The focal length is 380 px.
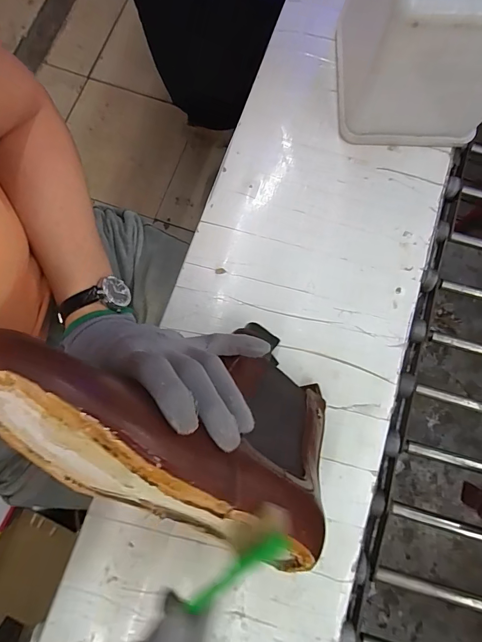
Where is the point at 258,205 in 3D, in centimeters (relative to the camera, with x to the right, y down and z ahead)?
(1.9, -12.3, 37.9)

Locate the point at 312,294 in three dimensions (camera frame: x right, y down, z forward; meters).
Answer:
(0.073, -0.030, 0.374)

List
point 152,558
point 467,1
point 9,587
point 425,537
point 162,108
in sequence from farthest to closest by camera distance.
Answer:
point 162,108 → point 9,587 → point 425,537 → point 152,558 → point 467,1

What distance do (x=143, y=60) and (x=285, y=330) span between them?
4.191ft

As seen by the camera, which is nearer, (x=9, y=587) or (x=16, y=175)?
(x=16, y=175)

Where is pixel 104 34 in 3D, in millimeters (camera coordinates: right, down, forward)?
(-481, -1020, 1230)

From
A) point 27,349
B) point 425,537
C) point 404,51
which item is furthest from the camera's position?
point 425,537

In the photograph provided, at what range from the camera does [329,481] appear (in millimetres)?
361

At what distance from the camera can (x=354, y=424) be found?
0.36m

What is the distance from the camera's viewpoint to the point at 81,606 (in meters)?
0.36

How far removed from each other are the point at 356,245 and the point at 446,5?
0.21m

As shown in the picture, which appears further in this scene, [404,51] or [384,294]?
[384,294]

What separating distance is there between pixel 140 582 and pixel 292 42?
0.56 meters

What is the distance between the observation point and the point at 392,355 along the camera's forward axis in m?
0.37

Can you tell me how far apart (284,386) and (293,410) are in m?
0.02

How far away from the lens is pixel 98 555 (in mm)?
368

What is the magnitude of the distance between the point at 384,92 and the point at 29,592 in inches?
42.60

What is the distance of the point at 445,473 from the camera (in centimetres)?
54.8

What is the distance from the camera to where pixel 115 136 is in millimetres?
1271

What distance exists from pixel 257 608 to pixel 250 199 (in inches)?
14.27

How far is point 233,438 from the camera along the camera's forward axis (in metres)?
0.22

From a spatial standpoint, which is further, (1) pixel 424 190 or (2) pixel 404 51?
(1) pixel 424 190

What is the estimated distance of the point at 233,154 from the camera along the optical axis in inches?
15.03
